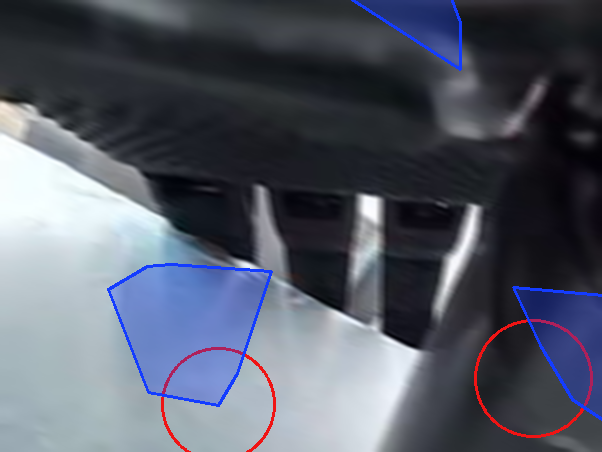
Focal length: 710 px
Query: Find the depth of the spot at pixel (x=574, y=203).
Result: Approximately 5.6cm.
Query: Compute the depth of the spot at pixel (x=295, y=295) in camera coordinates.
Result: Approximately 11.6cm.
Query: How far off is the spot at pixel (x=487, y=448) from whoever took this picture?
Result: Approximately 5.6cm.
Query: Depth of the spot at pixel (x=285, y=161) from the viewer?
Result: Approximately 7.8cm.
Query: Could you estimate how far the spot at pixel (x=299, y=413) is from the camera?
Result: Approximately 10.2cm.
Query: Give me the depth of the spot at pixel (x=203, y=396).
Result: Approximately 10.1cm.
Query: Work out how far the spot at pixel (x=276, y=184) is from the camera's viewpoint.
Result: Approximately 8.5cm.
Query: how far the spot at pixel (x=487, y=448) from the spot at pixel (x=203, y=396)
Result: Approximately 5.4cm.
